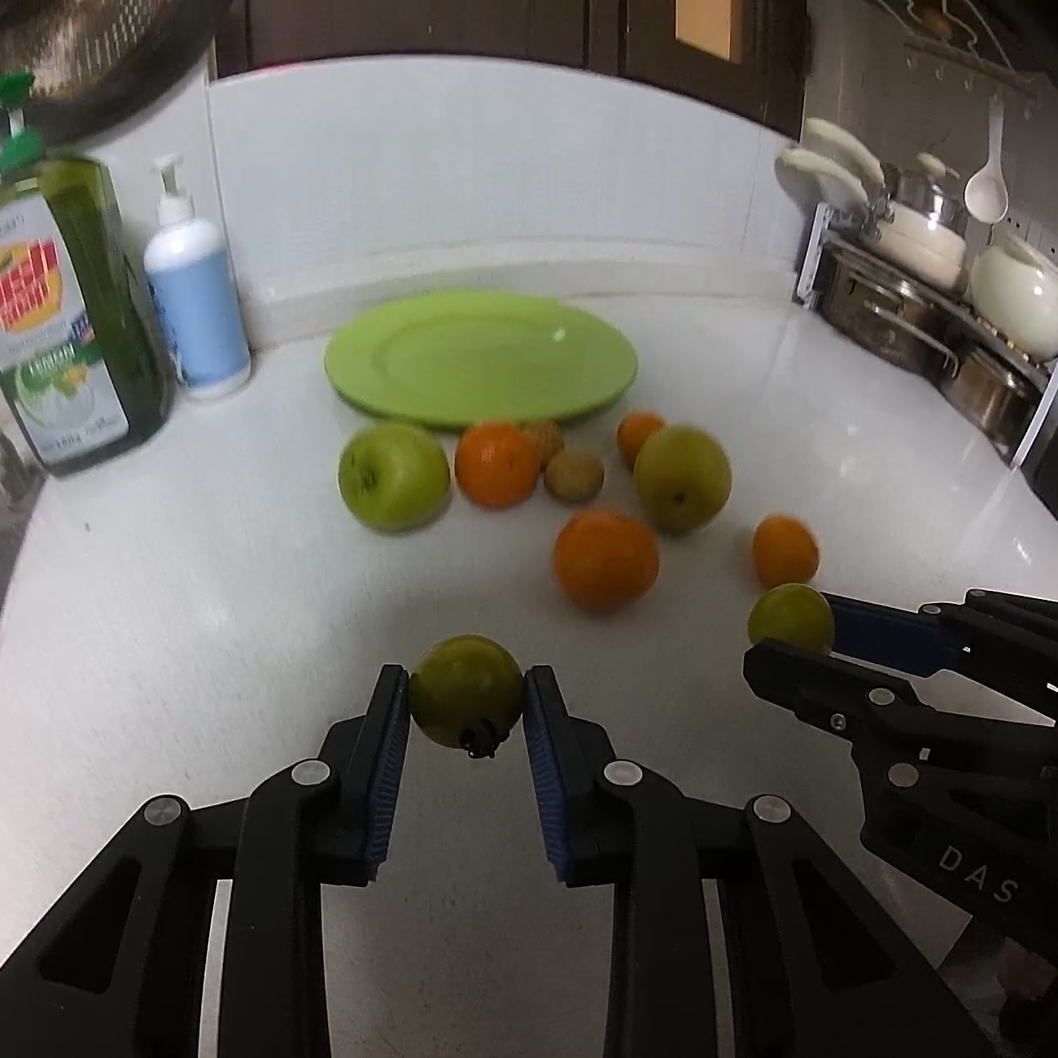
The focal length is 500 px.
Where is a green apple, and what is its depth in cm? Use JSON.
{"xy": [395, 475], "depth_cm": 20.4}
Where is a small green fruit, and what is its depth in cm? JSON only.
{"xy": [465, 688], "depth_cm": 10.9}
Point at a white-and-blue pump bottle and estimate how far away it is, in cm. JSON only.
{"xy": [197, 310], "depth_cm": 27.0}
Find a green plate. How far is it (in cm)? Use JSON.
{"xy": [480, 367], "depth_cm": 33.5}
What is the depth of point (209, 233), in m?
0.248
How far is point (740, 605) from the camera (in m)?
0.202
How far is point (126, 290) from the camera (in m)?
0.239
